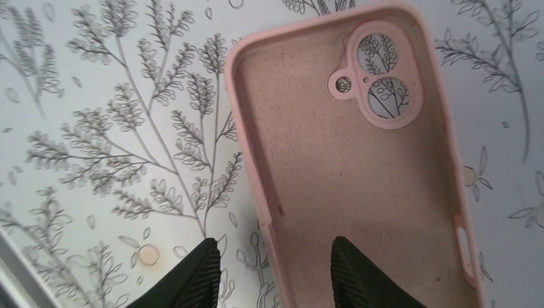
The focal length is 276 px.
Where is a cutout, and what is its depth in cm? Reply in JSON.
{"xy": [386, 81], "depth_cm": 11.0}
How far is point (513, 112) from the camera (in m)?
0.110
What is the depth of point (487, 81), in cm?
11.0
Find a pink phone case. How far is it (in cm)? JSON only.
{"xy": [359, 180], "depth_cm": 11.2}
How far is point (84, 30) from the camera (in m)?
0.110
